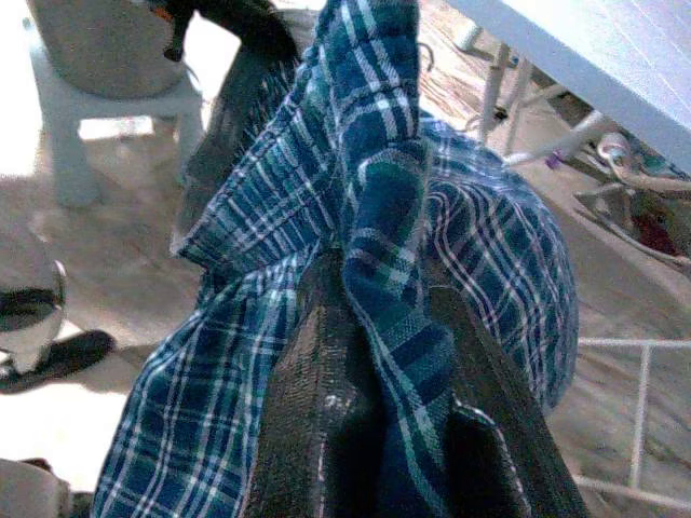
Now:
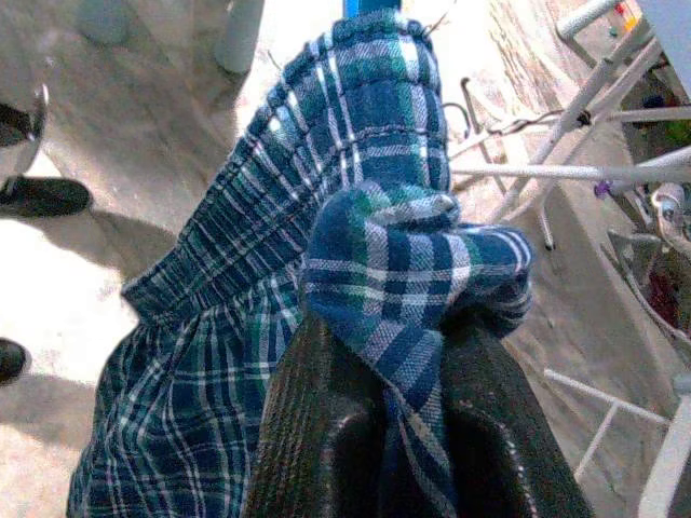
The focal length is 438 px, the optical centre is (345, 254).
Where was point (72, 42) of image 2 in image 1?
[57, 216]
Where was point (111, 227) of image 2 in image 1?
[137, 358]
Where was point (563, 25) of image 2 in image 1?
[460, 40]
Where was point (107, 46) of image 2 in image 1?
[85, 208]
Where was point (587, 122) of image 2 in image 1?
[505, 115]
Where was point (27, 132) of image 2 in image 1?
[54, 303]
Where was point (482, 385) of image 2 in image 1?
on the gripper
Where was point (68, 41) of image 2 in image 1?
[53, 216]
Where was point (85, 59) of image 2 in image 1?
[71, 226]
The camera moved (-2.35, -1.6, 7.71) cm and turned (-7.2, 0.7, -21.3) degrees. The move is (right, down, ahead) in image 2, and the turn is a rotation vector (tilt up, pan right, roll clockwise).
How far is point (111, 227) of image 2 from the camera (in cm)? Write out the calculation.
Match in image 1: (137, 358)
Lens distortion: small
Without the rotation = (137, 358) rotated by (7.2, -0.7, 21.3) degrees = (119, 220)
Parallax in x = 119 − 111 = 8 px, too small to triangulate
Estimated depth ≈ 78.8 cm
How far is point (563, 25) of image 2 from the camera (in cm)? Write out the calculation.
Match in image 1: (460, 40)
Lens distortion: small
Without the rotation = (460, 40) rotated by (7.2, -0.7, 21.3) degrees = (546, 30)
Parallax in x = 546 − 563 = -17 px
Pixels from centre = 546 − 345 = 201 px
Depth = (focal length × move right − pixels from centre × move ahead) / parallax = (438 × (-2.35) − 201 × 7.71) / (-17) = (-1029.3 − 1549.71) / (-17) = -2579.01 / (-17) = 151.7 cm
